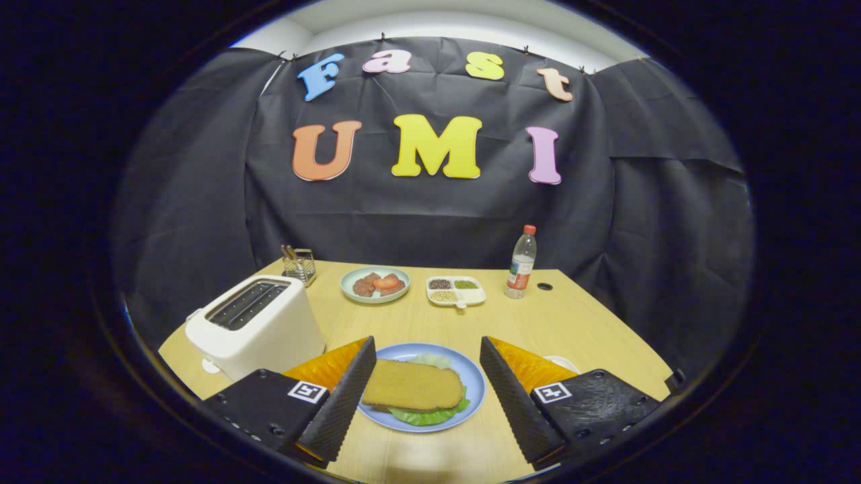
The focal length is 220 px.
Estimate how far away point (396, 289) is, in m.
0.576
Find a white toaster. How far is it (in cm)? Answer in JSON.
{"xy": [276, 345], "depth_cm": 17.8}
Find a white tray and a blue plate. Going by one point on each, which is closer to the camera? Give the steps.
White tray: pixel (471, 296), depth ≈ 56.4 cm
Blue plate: pixel (401, 351), depth ≈ 33.3 cm
Compare the depths: 33.3 < 56.4
Closer: blue plate
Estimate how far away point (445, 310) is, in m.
0.519
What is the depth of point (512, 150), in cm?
78.0
